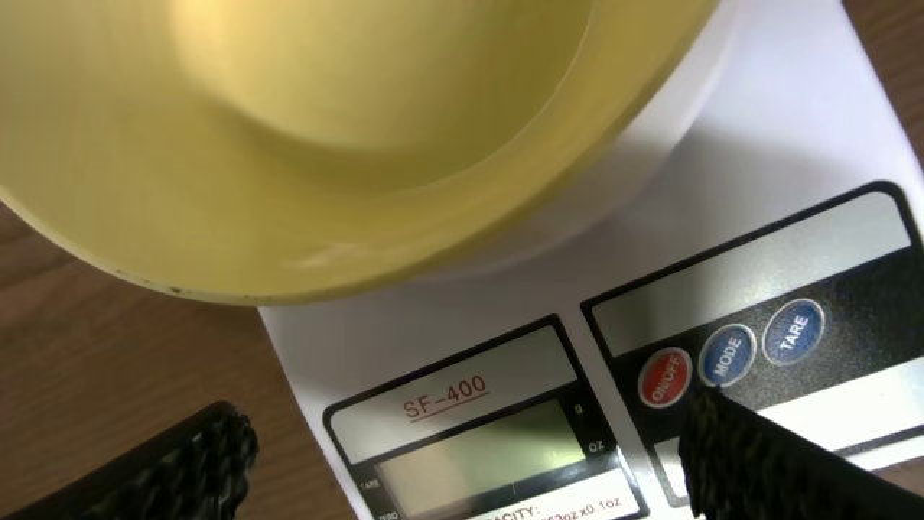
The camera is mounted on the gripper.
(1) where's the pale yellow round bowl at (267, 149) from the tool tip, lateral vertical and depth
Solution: Left 41 mm / up 50 mm / forward 29 mm
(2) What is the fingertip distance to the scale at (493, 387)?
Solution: 22 mm
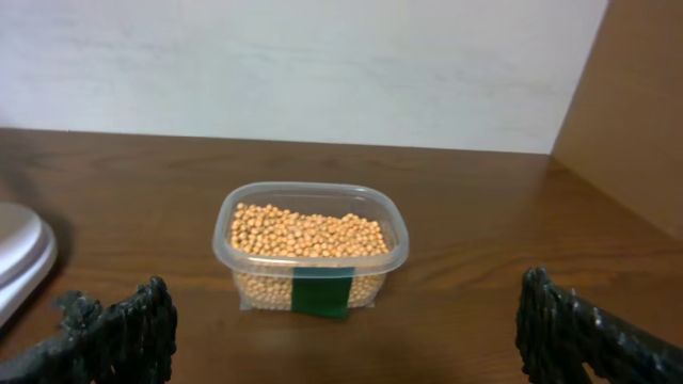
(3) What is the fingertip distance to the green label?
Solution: 189 mm
